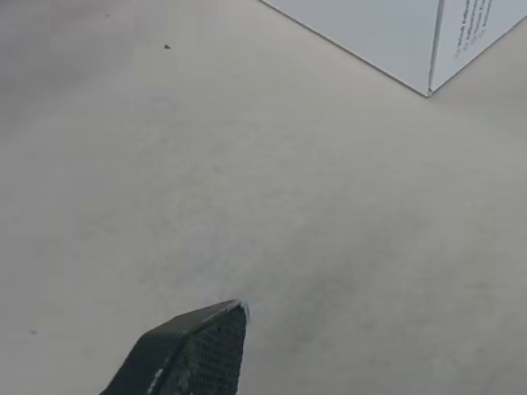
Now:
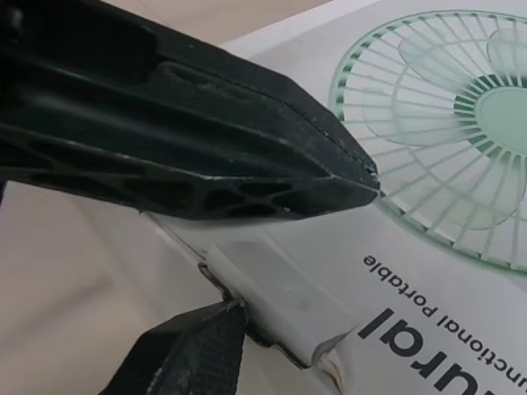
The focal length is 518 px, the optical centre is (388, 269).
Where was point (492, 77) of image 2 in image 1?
out of view
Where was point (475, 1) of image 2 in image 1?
out of view
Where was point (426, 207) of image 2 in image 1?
out of view
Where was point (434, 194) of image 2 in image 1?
out of view
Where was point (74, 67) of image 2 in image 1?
out of view
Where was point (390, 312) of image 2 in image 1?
out of view
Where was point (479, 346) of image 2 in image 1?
out of view
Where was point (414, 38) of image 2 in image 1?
out of view
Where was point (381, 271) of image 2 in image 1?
out of view
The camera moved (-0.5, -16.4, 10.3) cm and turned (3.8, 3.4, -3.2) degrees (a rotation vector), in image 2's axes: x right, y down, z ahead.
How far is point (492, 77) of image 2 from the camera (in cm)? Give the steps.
In image 1: out of view, so can't triangulate
Estimated depth ≈ 15.6 cm
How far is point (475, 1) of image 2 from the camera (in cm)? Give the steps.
In image 1: out of view, so can't triangulate
Estimated depth ≈ 17.9 cm
